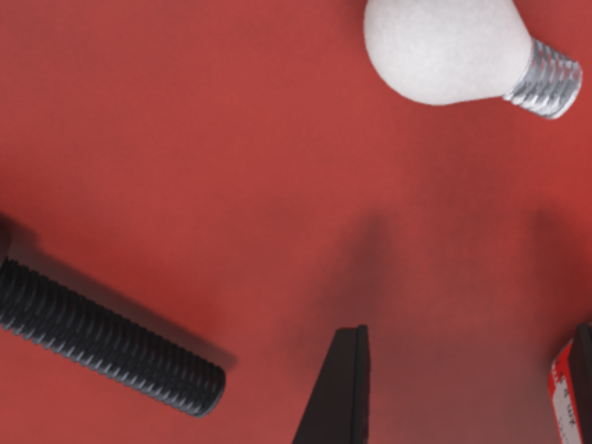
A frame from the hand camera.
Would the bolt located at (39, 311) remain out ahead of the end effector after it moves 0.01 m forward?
yes
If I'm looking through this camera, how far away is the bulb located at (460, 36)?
Around 0.107 m.
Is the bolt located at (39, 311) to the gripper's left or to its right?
Left, no doubt.
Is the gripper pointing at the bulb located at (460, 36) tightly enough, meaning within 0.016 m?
no
